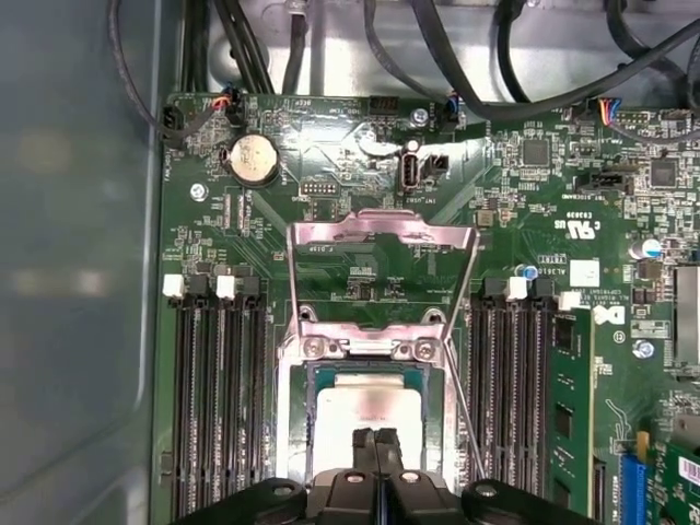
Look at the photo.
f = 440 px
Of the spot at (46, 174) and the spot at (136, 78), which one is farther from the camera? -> The spot at (136, 78).
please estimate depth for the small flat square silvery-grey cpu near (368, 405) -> 17.7 centimeters.
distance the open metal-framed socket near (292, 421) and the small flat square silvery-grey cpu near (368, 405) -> 3.3 centimeters.
